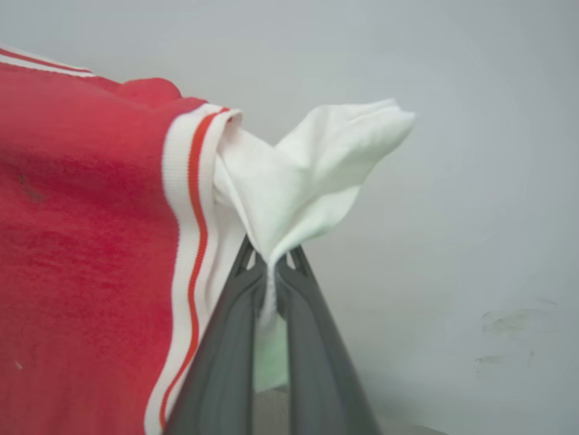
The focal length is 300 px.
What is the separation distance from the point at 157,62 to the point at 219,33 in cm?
8.3

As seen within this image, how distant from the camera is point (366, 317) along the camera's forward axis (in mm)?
415

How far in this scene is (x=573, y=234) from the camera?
0.392 m

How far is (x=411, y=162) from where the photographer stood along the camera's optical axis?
1.190 feet

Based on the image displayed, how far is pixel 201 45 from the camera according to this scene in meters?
0.315

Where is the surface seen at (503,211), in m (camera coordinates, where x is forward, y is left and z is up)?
(0.384, -0.269, 0.008)

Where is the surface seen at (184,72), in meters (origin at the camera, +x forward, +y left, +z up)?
(0.329, 0.122, 0.168)

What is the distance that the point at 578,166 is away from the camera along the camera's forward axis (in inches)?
13.79

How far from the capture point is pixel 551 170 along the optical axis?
355mm

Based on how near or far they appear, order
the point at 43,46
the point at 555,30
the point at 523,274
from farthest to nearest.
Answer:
the point at 523,274 > the point at 43,46 > the point at 555,30

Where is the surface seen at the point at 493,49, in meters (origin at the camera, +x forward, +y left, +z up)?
(0.299, -0.204, 0.168)

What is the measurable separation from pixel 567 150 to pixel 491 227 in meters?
0.117

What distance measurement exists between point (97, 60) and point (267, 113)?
0.215 meters

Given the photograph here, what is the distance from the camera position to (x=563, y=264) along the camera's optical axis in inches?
16.06

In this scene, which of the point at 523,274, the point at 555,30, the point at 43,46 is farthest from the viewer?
the point at 523,274

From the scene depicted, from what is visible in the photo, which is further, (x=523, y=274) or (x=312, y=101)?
(x=523, y=274)

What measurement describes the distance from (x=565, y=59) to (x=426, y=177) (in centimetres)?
16.8

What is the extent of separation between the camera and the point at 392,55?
30.9 cm

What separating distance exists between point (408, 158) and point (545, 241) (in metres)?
0.221

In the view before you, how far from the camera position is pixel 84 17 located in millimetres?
307

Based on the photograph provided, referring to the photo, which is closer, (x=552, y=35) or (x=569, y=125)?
(x=552, y=35)

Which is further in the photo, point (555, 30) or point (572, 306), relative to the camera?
point (572, 306)

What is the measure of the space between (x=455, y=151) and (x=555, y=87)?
10.9cm
